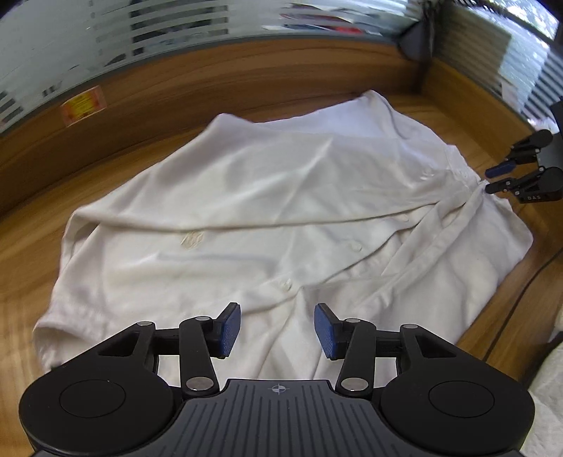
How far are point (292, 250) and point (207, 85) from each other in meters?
0.288

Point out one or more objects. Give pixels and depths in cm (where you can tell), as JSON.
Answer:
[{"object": "white quilted sleeve", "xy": [549, 393]}, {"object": "white button-up shirt", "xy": [267, 218], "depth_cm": 29.1}, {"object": "raised wooden ledge", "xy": [210, 81], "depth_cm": 34.1}, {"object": "wooden table", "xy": [31, 253]}, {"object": "black cable", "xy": [517, 303]}]

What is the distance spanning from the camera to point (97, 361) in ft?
0.203

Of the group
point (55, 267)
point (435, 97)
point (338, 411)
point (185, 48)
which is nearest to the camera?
point (338, 411)

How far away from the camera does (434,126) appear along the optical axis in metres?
0.457

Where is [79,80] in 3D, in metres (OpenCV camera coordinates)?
(-0.279, -0.228, 0.235)

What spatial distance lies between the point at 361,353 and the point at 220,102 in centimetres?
41.8

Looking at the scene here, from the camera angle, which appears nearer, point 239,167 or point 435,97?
point 239,167

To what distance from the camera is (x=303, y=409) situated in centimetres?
5.3

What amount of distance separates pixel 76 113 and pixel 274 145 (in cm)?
30.2

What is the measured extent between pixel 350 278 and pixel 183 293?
6.39 inches

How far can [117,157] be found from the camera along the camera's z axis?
0.340 meters

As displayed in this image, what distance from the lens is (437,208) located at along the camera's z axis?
0.310m

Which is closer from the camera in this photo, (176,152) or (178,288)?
(178,288)

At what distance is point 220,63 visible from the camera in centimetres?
32.5

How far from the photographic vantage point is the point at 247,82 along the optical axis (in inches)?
14.60

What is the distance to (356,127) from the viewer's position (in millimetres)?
403

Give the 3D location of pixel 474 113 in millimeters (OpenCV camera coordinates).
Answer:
(440, -299, 434)
